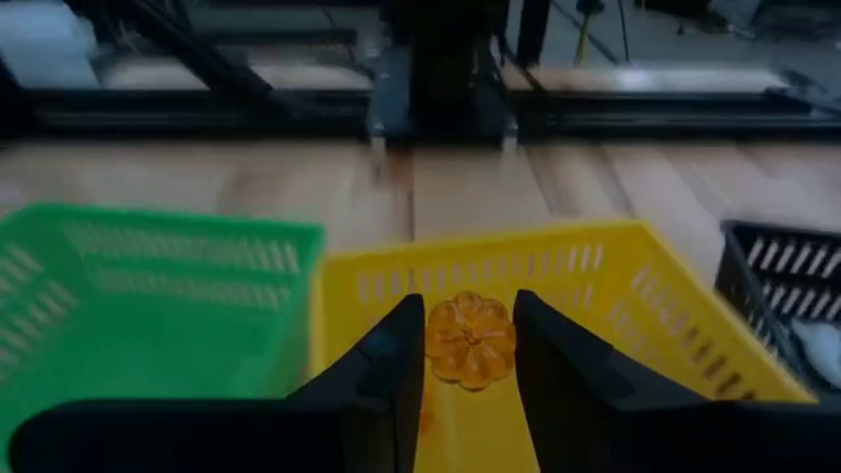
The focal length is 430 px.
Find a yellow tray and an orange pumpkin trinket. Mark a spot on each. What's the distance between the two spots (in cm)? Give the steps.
Yellow tray: pixel (618, 283), depth ≈ 20.6 cm
Orange pumpkin trinket: pixel (471, 338), depth ≈ 9.6 cm
Offset across the image ≈ 8.4 cm
Depth offset = 20.6 − 9.6 = 11.0 cm
Straight-line distance = √(offset across the image² + depth offset²) = √(8.4² + 11.0²) = 13.8 cm
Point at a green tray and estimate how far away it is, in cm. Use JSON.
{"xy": [145, 302], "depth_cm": 22.4}
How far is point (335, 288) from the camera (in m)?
0.18
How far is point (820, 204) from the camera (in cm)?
30.7
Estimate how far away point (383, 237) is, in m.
0.27
